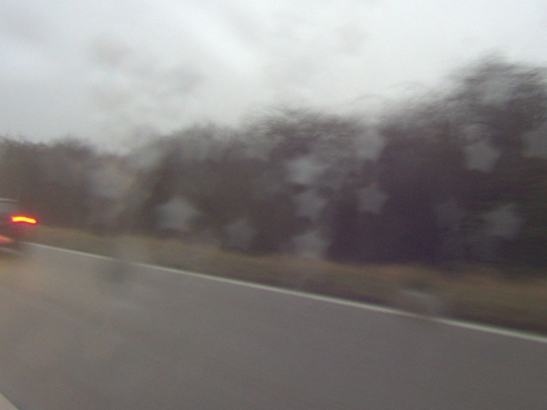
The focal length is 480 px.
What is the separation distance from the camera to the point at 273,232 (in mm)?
13889

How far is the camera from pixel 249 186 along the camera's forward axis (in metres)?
15.9

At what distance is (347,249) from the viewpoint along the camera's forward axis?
39.6 feet

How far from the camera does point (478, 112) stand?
44.2 ft

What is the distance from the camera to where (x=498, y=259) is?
885 cm

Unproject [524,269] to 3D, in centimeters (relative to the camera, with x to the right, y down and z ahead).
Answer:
(470, 119, 851)

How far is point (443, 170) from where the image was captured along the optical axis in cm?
1058

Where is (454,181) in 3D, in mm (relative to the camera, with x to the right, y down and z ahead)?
(3966, -504, 10073)

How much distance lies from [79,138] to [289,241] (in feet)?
61.8

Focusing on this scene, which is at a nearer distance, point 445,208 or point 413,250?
point 445,208

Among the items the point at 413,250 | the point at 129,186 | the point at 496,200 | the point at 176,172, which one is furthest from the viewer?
the point at 129,186

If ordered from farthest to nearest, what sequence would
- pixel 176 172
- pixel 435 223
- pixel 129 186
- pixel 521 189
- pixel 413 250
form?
pixel 129 186
pixel 176 172
pixel 413 250
pixel 435 223
pixel 521 189

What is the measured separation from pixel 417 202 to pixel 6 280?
8293 mm

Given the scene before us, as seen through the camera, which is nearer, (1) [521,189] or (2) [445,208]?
(1) [521,189]

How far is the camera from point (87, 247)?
14.4 meters

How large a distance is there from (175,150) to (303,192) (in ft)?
26.7

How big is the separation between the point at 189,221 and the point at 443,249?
10268 mm

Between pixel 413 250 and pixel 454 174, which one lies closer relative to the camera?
pixel 454 174

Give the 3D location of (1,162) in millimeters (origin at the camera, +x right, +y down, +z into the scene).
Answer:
(-22053, -3491, 42665)

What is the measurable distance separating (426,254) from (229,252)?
5.25 m

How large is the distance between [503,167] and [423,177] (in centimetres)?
270

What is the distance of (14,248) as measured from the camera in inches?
423

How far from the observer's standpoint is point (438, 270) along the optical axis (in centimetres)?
1178
